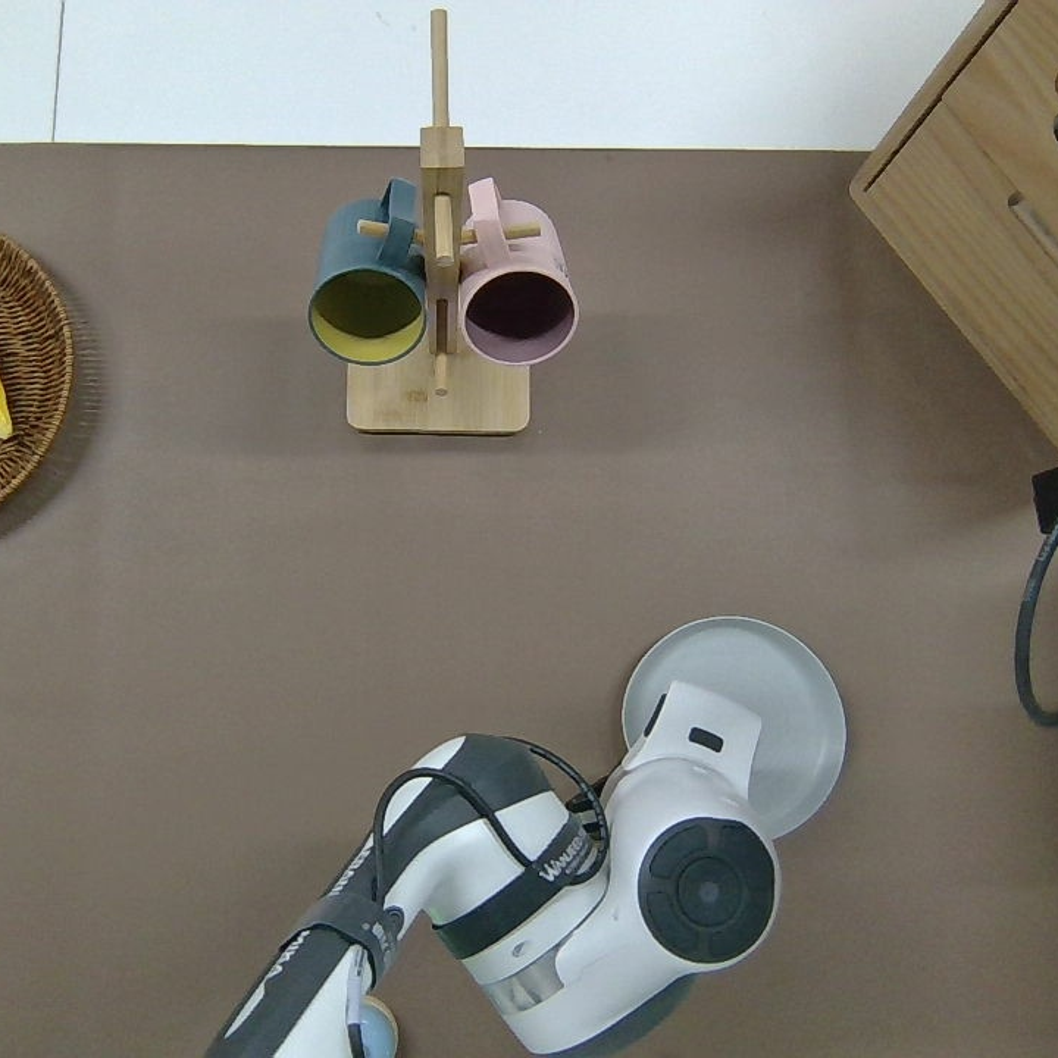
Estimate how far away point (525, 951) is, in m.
0.525
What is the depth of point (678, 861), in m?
0.493
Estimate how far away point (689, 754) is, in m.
0.635
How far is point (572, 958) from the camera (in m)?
0.516
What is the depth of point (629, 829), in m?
0.523
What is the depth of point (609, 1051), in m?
0.531
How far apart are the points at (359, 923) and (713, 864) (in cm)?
17.2
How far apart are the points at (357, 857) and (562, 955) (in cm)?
11.8
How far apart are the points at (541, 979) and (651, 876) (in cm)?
8.7
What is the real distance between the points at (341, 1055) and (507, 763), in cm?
17.0
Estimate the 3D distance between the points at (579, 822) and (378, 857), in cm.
28.8
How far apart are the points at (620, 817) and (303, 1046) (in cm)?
20.4
